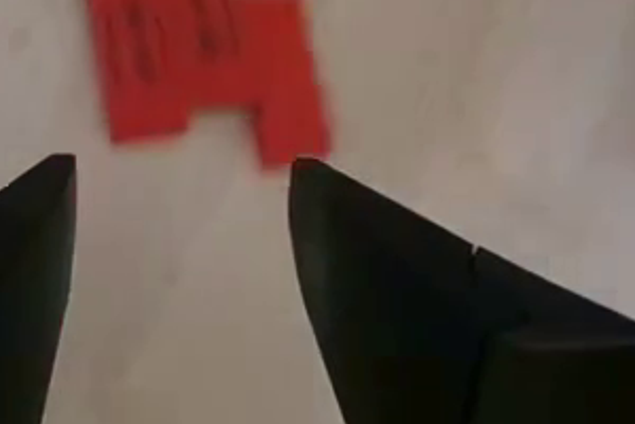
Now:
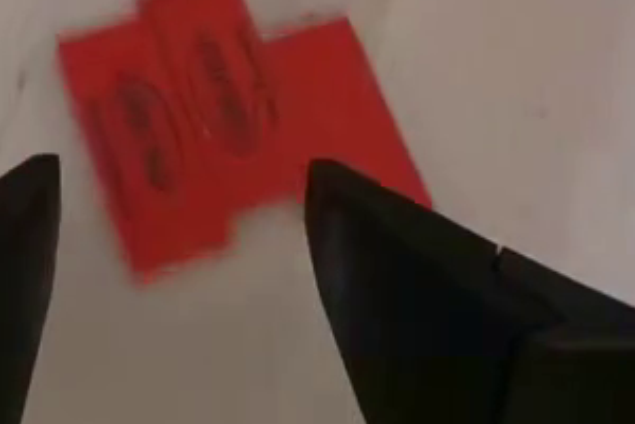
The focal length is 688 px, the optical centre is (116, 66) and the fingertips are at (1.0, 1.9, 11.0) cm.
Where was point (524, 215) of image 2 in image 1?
[397, 156]
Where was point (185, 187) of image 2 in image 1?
[162, 84]
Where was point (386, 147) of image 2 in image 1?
[309, 92]
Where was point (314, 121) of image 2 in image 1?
[261, 64]
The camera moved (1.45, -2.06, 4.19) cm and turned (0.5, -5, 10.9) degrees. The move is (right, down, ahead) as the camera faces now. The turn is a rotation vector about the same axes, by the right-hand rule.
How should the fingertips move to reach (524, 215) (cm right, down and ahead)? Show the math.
In image 1: (397, 156)
Lens distortion: small
With the camera's turn undone = (397, 156) rotated by (-0.5, 5, -10.9) degrees = (483, 103)
Shift in y = 103 - 215 = -112 px
Pixels from centre = 103 - 66 = 37 px
Depth = (focal length · move down - pixels from centre · move ahead) / shift = (688 · (-2.06) - 37 · 4.19) / (-112) = (-1417.28 - 155.03) / (-112) = -1572.31 / (-112) = 14.0 cm
Right of the camera = (x - centre x) · depth / focal length = (524 - 116) · 14.0 / 688 = 8.3 cm
Down from the camera = (y - centre y) · depth / focal length = (215 - 66) · 14.0 / 688 = 3.0 cm
Offset = (right, down, depth) - fingertips = (8.3, 3.0, 14.0) - (1.0, 1.9, 11.0) = (7.3, 1.1, 3.0) cm
Is that point where the fingertips would close? no
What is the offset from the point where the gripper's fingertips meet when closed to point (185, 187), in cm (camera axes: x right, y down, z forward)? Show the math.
In image 1: (162, 84)
Lens distortion: small
With the camera's turn undone = (162, 84) rotated by (-0.5, 5, -10.9) degrees = (226, 75)
Shift in y = 75 - 187 = -112 px
Pixels from centre = 75 - 66 = 9 px
Depth = (focal length · move down - pixels from centre · move ahead) / shift = (688 · (-2.06) - 9 · 4.19) / (-112) = (-1417.28 - 37.71) / (-112) = -1454.99 / (-112) = 13.0 cm
Right of the camera = (x - centre x) · depth / focal length = (185 - 116) · 13.0 / 688 = 1.3 cm
Down from the camera = (y - centre y) · depth / focal length = (187 - 66) · 13.0 / 688 = 2.3 cm
Offset = (right, down, depth) - fingertips = (1.3, 2.3, 13.0) - (1.0, 1.9, 11.0) = (0.3, 0.4, 2.0) cm
Is that point where the fingertips would close? no
